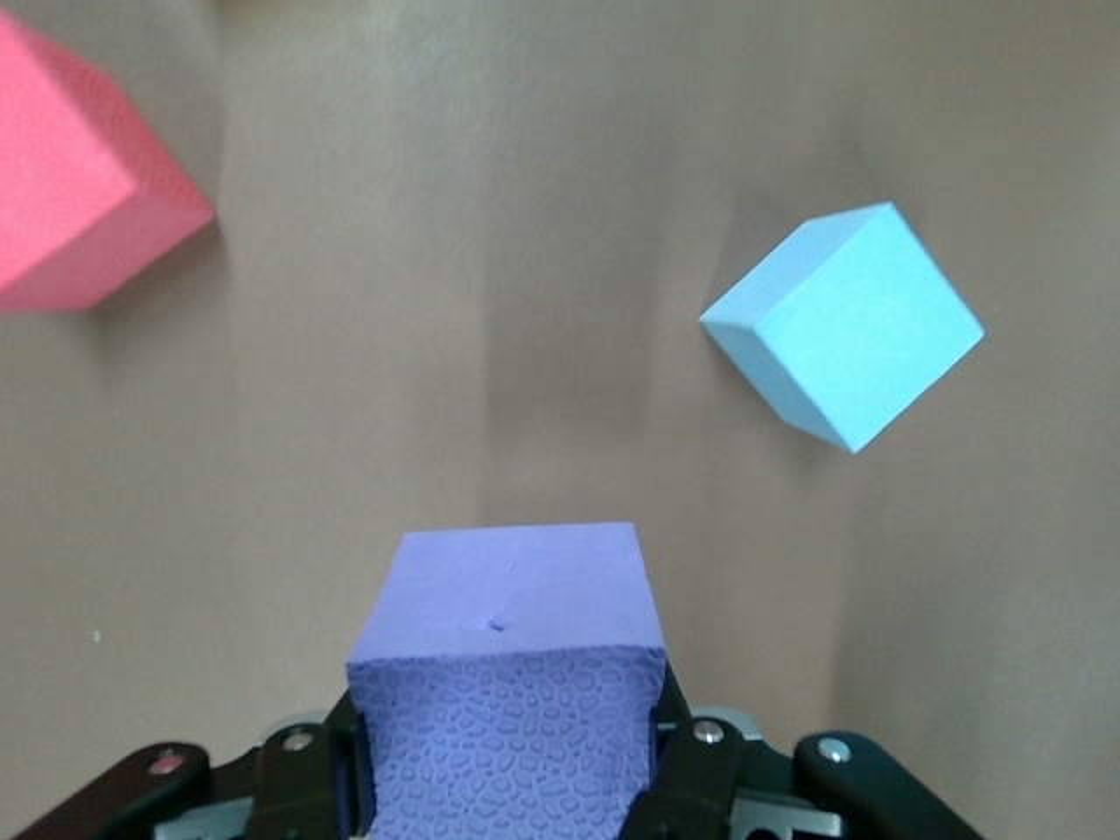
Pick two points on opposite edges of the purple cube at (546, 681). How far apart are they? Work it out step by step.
True span ≈ 5.5 cm
Edge pixels: (349, 681), (662, 681)
Span in the image = 662 - 349 = 313 px
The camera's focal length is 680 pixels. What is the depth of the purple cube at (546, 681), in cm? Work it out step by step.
Distance = focal length * true span / span in the image = 680 * 5.5 / 313 = 11.9 cm
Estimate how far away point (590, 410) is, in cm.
27.9
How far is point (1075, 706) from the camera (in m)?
0.33
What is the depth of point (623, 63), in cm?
25.5
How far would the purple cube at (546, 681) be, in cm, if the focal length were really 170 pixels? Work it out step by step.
Distance = focal length * true span / span in the image = 170 * 5.5 / 313 = 3.0 cm
